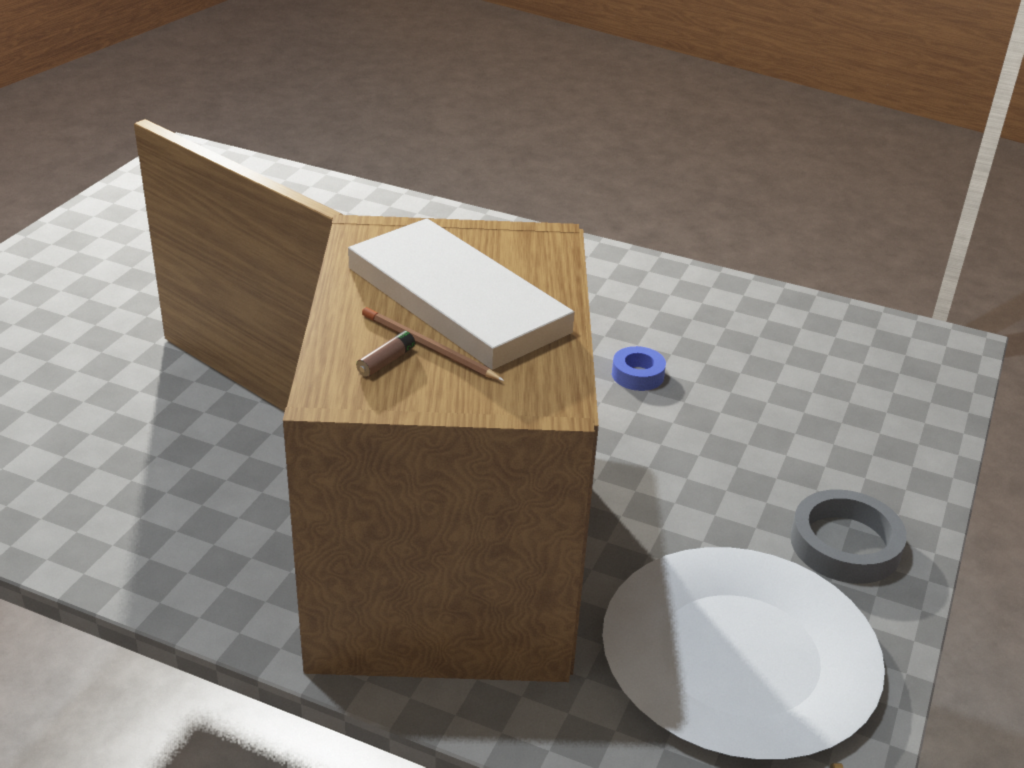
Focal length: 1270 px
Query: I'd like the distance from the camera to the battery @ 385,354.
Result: roughly 92.8 cm
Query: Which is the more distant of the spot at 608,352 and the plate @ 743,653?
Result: the spot at 608,352
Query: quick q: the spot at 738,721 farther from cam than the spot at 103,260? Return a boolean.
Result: false
